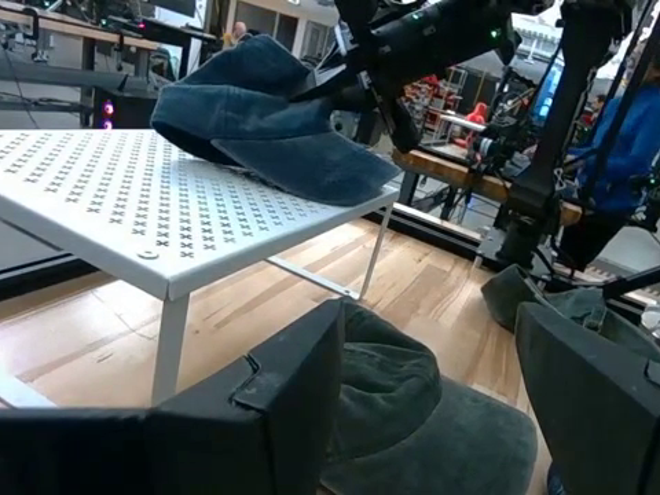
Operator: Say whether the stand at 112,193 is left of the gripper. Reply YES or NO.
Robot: YES.
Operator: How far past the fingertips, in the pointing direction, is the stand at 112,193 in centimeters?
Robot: 16.0 centimetres.
